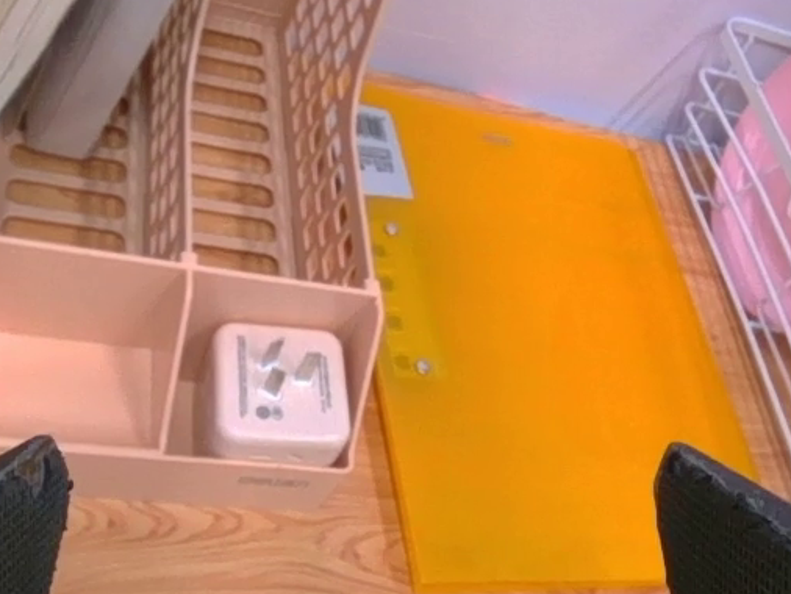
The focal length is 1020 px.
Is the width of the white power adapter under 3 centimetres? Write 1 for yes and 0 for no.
0
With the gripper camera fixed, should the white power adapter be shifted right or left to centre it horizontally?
Right.
